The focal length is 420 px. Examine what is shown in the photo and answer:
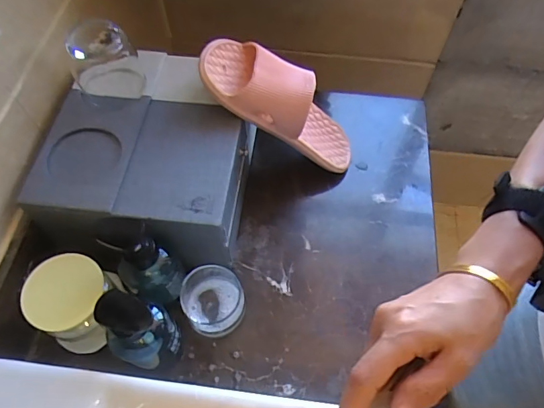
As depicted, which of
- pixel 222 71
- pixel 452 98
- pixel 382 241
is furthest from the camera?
pixel 452 98

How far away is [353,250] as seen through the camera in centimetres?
58.5

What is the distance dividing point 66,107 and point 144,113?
0.10 meters

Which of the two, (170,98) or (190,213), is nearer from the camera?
(190,213)

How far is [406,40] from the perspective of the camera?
914 mm

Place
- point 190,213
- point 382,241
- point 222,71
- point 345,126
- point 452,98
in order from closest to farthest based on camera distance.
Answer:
point 190,213 → point 222,71 → point 382,241 → point 345,126 → point 452,98

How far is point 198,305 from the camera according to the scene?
0.52m

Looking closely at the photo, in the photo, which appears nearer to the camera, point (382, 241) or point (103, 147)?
point (103, 147)

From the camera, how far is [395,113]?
0.70 meters

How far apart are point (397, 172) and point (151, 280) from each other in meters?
0.40

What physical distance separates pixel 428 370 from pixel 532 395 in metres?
0.19

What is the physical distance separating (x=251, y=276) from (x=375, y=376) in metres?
0.33

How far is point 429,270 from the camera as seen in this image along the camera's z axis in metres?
0.56

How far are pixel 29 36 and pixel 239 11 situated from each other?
1.464ft

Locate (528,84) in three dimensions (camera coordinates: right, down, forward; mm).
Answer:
(627, -291, 1029)

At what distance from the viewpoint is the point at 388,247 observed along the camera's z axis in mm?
586

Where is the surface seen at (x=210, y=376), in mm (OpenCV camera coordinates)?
(-73, 203, 499)

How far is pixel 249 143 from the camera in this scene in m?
0.60

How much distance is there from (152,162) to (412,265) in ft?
1.18

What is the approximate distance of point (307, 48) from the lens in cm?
93.6

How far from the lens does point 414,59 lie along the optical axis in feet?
3.14

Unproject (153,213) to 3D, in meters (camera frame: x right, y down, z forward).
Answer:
(-0.129, 0.010, 0.462)

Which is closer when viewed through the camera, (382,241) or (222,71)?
(222,71)
